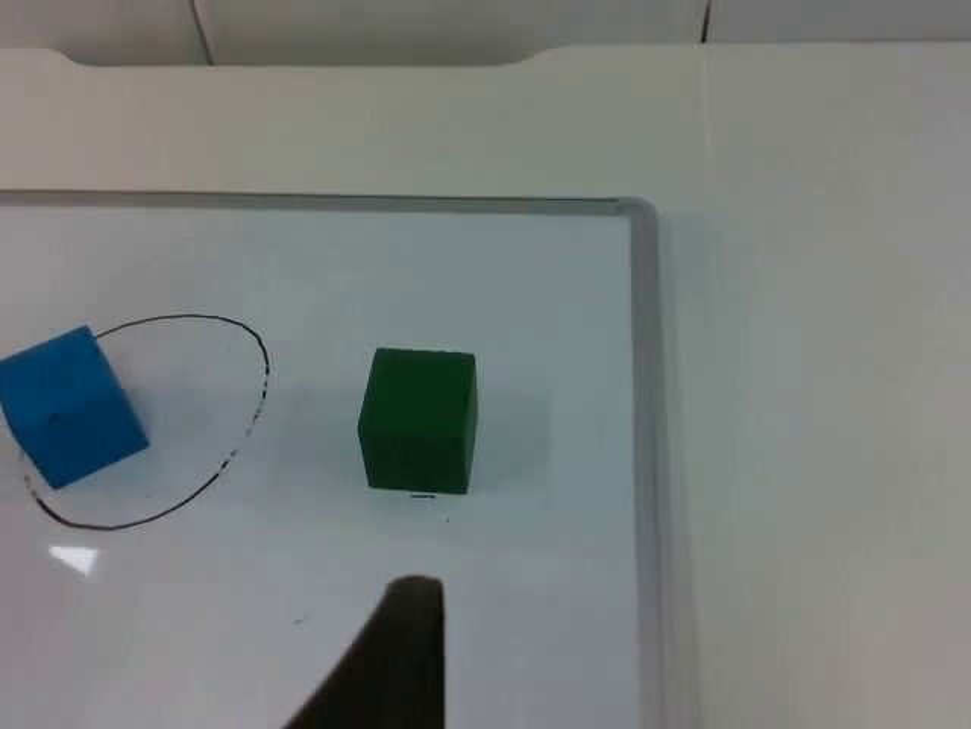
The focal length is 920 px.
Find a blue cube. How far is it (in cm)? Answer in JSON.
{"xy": [67, 406], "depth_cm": 43.0}
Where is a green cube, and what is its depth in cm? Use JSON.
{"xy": [421, 421], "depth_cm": 41.2}
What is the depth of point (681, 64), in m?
0.687
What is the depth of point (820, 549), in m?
0.420
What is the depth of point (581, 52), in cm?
70.5
